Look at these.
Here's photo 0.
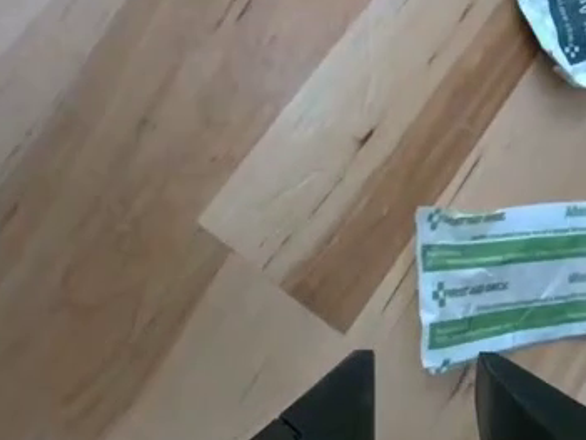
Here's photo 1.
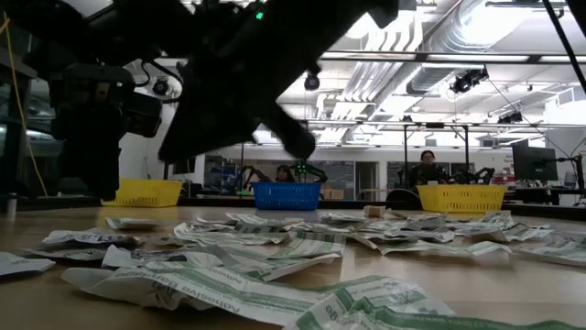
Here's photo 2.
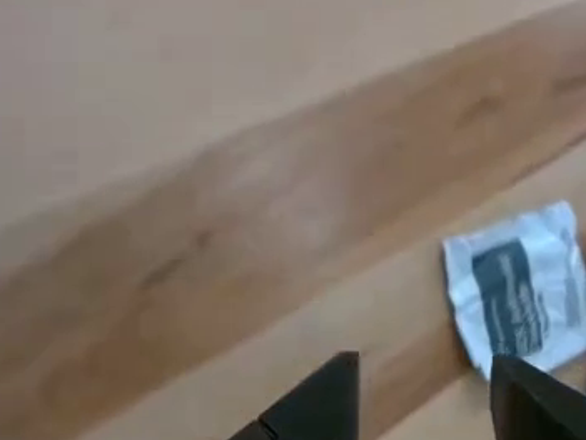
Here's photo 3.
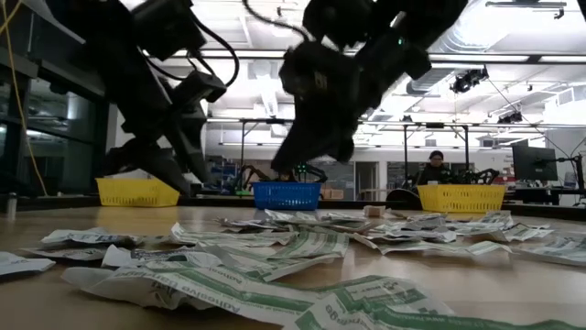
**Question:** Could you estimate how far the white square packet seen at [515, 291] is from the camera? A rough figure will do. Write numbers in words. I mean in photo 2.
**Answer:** One hundred seventy-two millimetres.

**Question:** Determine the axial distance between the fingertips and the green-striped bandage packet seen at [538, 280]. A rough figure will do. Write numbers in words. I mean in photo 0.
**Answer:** Fifty-six millimetres.

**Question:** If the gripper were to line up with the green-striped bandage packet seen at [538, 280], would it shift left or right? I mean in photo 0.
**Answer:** Right.

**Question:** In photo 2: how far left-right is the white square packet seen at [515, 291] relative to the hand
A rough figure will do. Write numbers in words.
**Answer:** Right by thirty-four millimetres.

